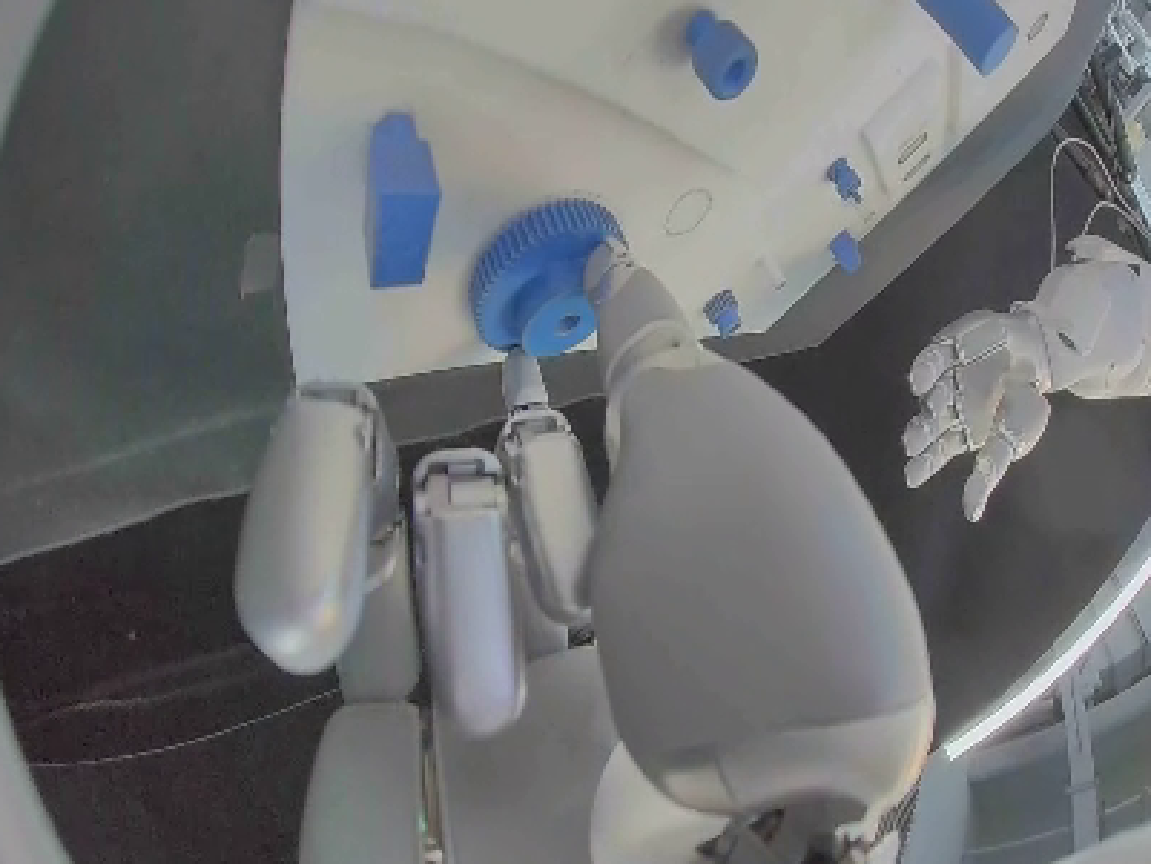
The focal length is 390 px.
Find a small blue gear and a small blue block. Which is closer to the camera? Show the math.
Small blue gear: pixel (529, 282), depth ≈ 12.1 cm
Small blue block: pixel (403, 185), depth ≈ 6.0 cm
Comparison: 6.0 < 12.1
Answer: small blue block
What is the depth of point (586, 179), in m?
0.115
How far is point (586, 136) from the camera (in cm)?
10.1
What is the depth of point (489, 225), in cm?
11.0
